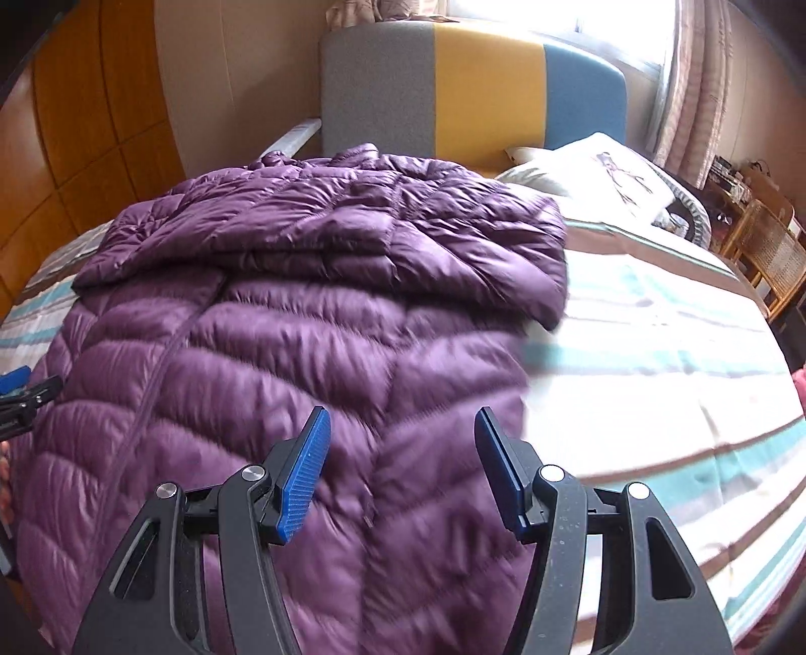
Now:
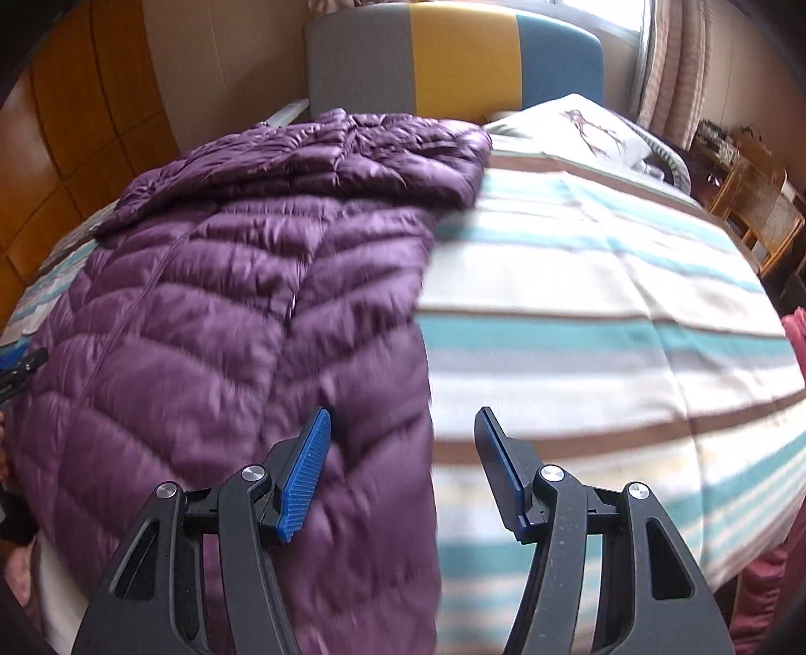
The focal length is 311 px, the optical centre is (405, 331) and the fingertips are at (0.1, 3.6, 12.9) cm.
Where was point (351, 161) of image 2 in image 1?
[408, 240]
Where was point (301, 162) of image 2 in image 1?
[341, 236]
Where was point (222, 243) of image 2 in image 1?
[240, 366]
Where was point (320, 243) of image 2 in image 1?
[389, 392]
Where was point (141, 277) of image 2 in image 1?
[129, 395]
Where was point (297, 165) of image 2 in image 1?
[336, 238]
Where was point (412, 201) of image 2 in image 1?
[496, 317]
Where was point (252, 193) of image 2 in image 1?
[271, 270]
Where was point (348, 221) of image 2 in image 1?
[422, 352]
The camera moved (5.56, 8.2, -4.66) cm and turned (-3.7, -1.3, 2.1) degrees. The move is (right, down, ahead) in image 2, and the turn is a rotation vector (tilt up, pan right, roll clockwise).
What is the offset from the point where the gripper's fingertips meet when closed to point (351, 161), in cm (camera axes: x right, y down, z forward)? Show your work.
In image 1: (408, 240)
Lens distortion: too large to triangulate
Depth ≈ 25.9 cm
Right of the camera ≈ -5.1 cm
Down from the camera ≈ -16.1 cm
Offset = (right, down, depth) - fingertips = (-5.1, -16.1, 25.9) - (0.1, 3.6, 12.9) = (-5.2, -19.7, 13.0) cm
Between the fingers? no
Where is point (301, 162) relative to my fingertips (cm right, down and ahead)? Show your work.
In image 1: (341, 236)
Lens distortion: too large to triangulate
Depth ≈ 25.1 cm
Right of the camera ≈ -9.9 cm
Down from the camera ≈ -16.0 cm
Offset = (right, down, depth) - fingertips = (-9.9, -16.0, 25.1) - (0.1, 3.6, 12.9) = (-10.0, -19.6, 12.2) cm
Between the fingers? no
